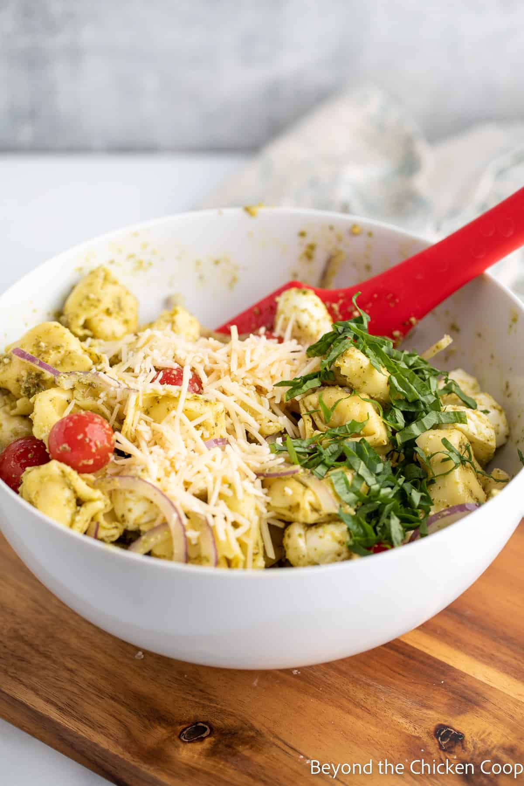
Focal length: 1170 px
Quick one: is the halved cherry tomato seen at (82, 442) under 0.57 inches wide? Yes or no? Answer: no
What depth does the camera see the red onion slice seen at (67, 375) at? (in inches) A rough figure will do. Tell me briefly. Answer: The camera is 19 inches from the red onion slice seen at (67, 375).
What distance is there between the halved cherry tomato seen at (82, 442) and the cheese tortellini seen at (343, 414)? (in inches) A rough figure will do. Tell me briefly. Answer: About 4 inches, straight-line.
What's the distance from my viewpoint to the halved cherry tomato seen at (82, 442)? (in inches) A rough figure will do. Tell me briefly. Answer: Close to 17 inches.
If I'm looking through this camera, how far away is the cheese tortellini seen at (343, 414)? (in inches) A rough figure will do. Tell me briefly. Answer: It's roughly 19 inches from the lens.
